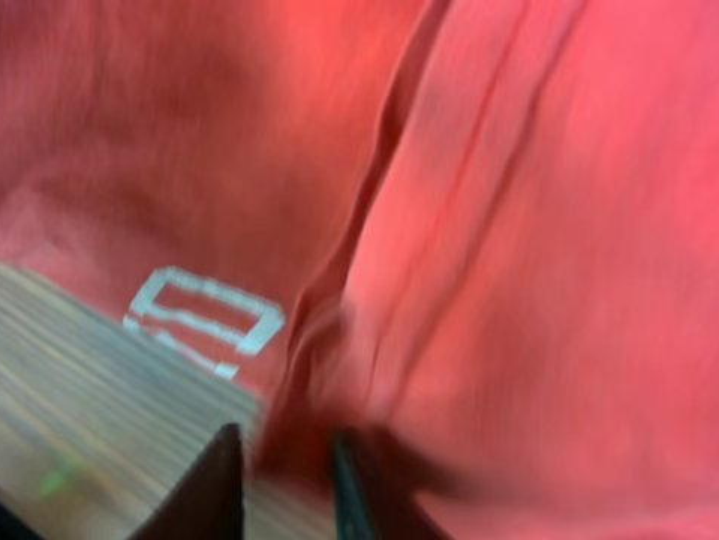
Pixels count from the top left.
| the red cloth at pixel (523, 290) from fingertips, gripper axes (metres) | right: 0.046, up: 0.027, forward: 0.016 |
